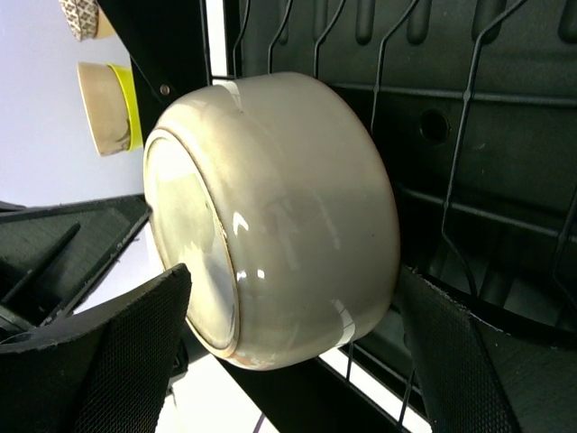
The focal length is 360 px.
Query: Suppose the image is cut in two down the middle and only the left piece is saved. Is the part of the dish rack at [462, 87] in the saved piece?
Result: no
Query: For the dish rack at [462, 87] to come early in a sideways sweep across the picture, which side should the sweep start on, right or left?
Result: right
